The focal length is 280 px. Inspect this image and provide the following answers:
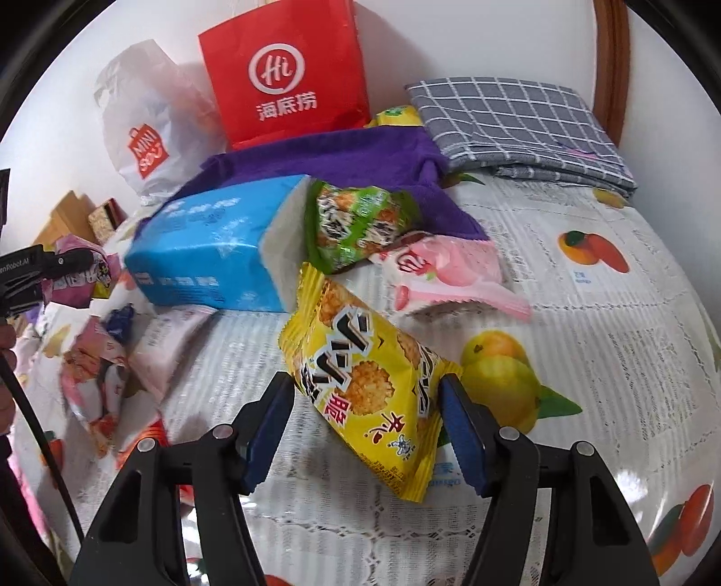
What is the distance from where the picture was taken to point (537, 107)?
0.961 ft

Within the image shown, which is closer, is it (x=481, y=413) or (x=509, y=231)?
(x=481, y=413)

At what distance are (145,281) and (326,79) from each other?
0.334 m

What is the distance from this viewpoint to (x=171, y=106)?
269 millimetres

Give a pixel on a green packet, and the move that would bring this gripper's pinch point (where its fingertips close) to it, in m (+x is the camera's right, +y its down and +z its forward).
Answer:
(356,221), offset (-0.007, -0.089, 0.037)

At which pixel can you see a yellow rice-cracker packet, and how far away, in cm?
(361, 383), 8.8 cm

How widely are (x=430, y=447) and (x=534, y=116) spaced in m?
0.463

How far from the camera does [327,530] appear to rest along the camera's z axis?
8.8cm

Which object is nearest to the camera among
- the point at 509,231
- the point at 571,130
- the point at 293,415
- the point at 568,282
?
the point at 293,415

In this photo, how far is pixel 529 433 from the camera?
104 millimetres

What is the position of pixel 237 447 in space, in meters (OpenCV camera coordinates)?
(-0.036, 0.040, 0.065)

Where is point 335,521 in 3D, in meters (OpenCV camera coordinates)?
(-0.013, 0.090, 0.091)

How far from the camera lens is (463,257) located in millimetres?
132

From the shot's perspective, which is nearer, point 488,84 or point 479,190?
point 479,190

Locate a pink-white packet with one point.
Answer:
[442, 275]

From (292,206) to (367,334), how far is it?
0.114m

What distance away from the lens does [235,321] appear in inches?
6.80

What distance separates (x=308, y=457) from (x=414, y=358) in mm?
68

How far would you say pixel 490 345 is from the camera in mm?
138

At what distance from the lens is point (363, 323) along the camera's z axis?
90 mm
